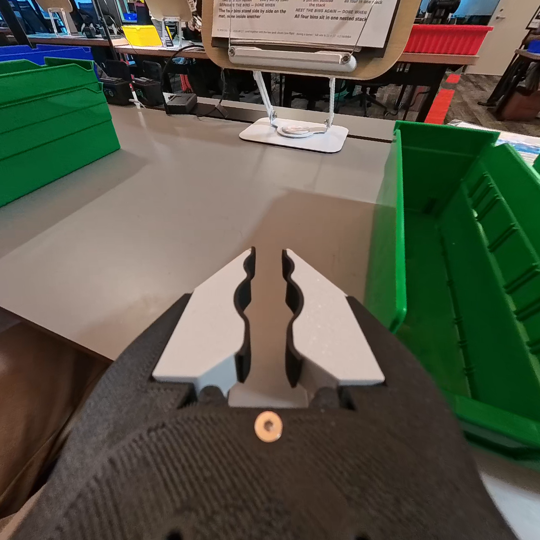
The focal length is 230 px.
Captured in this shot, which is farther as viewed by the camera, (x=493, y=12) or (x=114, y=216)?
(x=493, y=12)

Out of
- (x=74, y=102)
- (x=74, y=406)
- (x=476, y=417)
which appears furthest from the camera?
(x=74, y=102)

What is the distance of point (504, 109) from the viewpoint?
2.99 metres

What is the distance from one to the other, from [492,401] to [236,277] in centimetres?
18.6

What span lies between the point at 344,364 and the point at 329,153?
1.573ft

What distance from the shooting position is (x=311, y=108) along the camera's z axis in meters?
2.25

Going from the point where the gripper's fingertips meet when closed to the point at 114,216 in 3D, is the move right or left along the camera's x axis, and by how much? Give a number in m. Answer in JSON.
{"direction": "left", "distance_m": 0.209}

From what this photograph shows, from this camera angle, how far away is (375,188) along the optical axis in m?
0.36

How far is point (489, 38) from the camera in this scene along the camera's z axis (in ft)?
15.33

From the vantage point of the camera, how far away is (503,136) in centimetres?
52.4

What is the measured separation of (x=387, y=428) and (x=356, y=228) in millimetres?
273

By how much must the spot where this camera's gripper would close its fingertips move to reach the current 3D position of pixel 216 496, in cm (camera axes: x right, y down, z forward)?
(-1.0, 5.5, -11.2)

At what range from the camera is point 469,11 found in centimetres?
465.1

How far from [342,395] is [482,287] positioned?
201mm

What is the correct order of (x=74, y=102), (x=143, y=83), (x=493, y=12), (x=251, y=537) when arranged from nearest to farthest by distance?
(x=251, y=537), (x=74, y=102), (x=143, y=83), (x=493, y=12)

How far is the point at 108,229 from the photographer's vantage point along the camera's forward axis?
286 mm

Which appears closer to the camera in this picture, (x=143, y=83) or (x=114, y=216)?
(x=114, y=216)

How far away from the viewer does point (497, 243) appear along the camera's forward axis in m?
0.19

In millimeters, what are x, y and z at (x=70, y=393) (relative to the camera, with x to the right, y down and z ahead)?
(-254, 158, 289)

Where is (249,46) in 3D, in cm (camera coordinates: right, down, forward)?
(-3.5, -37.3, 37.9)

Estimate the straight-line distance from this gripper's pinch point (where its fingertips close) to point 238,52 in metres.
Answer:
0.42

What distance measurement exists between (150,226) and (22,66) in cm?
38.9

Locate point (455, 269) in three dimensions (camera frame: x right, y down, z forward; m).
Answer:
(0.190, 0.000, 0.232)

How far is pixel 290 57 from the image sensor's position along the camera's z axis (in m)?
0.36

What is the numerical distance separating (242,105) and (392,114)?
3.41 meters

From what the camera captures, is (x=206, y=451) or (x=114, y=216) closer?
(x=206, y=451)

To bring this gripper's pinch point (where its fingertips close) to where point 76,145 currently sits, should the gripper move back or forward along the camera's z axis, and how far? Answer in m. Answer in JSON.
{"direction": "forward", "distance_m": 0.231}
